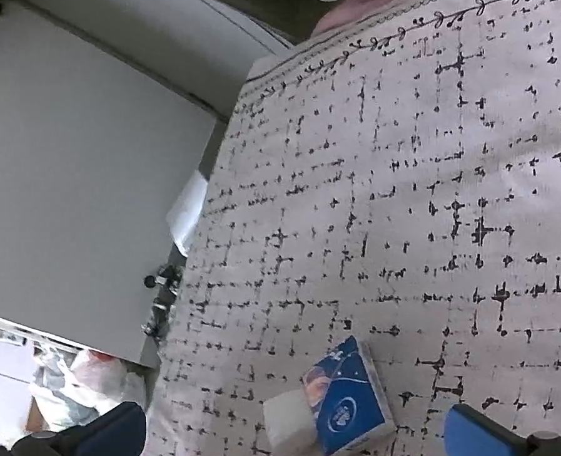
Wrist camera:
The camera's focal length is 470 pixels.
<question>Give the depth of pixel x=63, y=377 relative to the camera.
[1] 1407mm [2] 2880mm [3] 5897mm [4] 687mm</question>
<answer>1</answer>
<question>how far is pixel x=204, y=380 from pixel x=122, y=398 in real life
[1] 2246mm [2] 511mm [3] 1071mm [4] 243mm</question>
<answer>3</answer>
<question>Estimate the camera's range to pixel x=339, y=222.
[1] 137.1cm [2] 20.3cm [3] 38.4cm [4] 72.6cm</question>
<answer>3</answer>
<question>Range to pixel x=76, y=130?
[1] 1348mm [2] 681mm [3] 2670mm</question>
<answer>1</answer>
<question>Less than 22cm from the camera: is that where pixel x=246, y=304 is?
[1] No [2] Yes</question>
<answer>1</answer>
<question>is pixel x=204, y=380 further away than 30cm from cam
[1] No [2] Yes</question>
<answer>2</answer>
